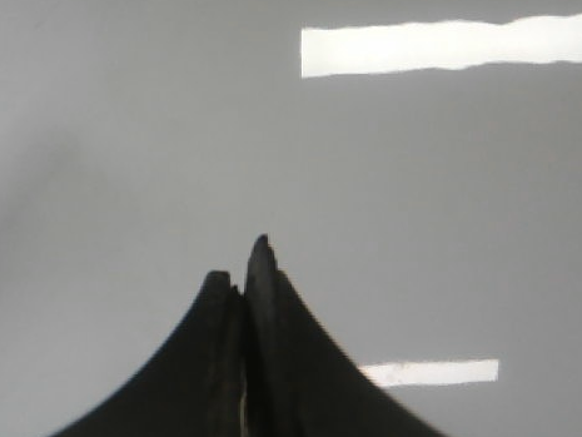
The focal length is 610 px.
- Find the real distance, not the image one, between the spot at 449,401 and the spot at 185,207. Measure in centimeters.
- 21.7 centimeters
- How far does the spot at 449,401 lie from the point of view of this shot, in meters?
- 0.409 meters
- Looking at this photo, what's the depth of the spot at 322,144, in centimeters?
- 46.2 centimeters
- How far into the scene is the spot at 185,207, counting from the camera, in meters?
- 0.442 meters
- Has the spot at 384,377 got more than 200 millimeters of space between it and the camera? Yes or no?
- yes
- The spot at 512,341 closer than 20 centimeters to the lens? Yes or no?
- no
